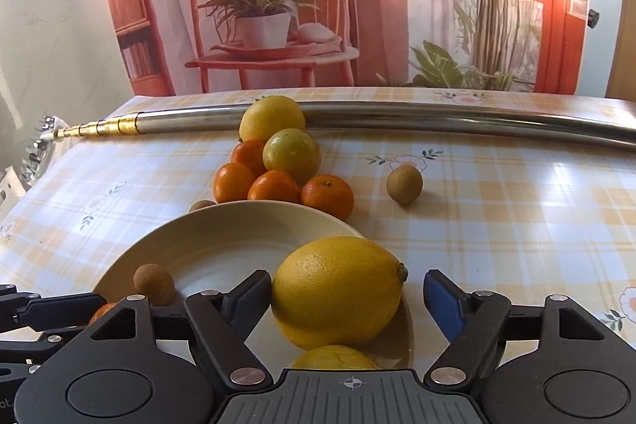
Q1. Spin the picture half a turn in its own plane. Which side of the big lemon at [292, 152] is the small brown fruit at [406, 179] on then, right or left?
A. right
B. left
A1. B.

Q2. With the origin at the small brown fruit at [406, 179] and x increasing to the left in the image, is the big lemon at [292, 152]'s x coordinate negative or positive?
A. negative
B. positive
A2. B.

Q3. Suppose the large lemon at [335, 292] and the big lemon at [292, 152] were aligned directly in front of the lens, one behind the other. Which would be hidden, the large lemon at [335, 292] or the big lemon at [292, 152]?
A. the large lemon
B. the big lemon
A3. B.

